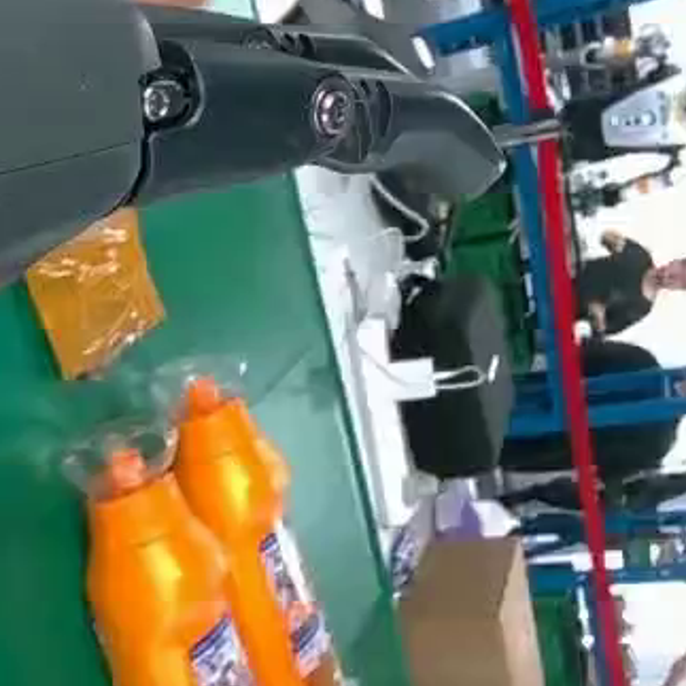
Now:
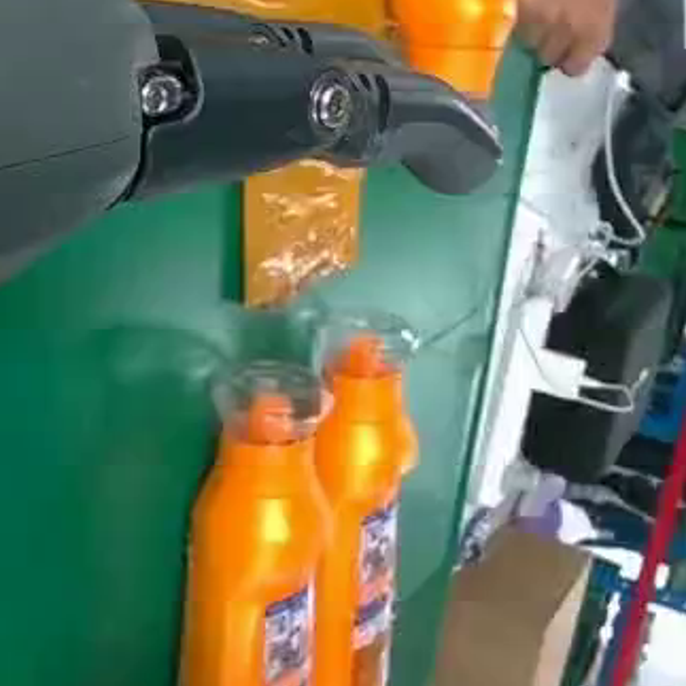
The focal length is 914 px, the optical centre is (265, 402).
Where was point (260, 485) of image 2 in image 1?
[136, 534]
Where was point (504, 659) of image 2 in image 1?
[474, 662]
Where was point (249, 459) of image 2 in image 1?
[118, 514]
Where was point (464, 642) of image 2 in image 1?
[432, 662]
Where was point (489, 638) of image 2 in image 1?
[453, 648]
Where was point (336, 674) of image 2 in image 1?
out of view
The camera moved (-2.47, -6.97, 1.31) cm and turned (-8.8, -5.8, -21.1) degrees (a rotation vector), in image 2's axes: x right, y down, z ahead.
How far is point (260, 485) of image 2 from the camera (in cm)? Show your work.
Same point in image 1: (136, 534)
Lens distortion: small
Corrected for the turn = (136, 534) rotated by (8.8, 5.8, 21.1) degrees = (215, 358)
Disparity in y = 358 − 485 = -127 px
Pixels from centre = 358 − 402 = -44 px
Depth = (focal length × move down − pixels from centre × move ahead) ÷ disparity = (914 × (-6.97) − (-44) × 1.31) ÷ (-127) = (-6370.58 − (-57.64)) ÷ (-127) = -6312.94 ÷ (-127) = 49.7 cm
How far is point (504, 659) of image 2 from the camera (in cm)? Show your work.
Same point in image 1: (474, 662)
Lens distortion: small
Corrected for the turn = (474, 662) rotated by (8.8, 5.8, 21.1) degrees = (480, 595)
Disparity in y = 595 − 659 = -64 px
Pixels from centre = 595 − 402 = 193 px
Depth = (focal length × move down − pixels from centre × move ahead) ÷ disparity = (914 × (-6.97) − 193 × 1.31) ÷ (-64) = (-6370.58 − 252.83) ÷ (-64) = -6623.41 ÷ (-64) = 103.5 cm
